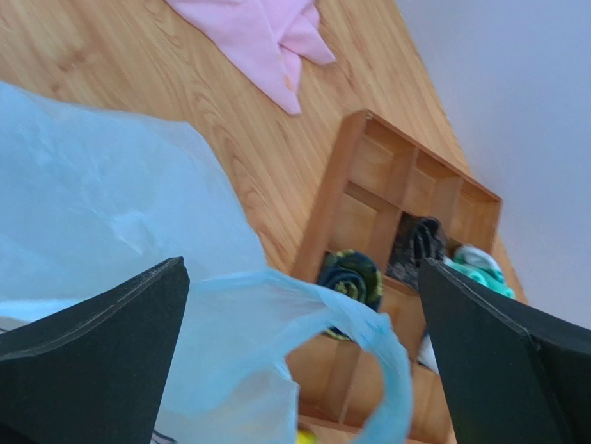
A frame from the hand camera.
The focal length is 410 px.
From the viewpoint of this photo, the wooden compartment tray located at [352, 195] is 0.503 meters away.
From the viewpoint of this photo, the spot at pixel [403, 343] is 0.516 meters away.
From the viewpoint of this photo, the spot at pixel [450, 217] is 0.539 meters away.
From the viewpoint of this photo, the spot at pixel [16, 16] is 0.361 meters away.
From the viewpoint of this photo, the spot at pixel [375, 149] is 0.534 meters away.
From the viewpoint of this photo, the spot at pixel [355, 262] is 0.447 meters away.
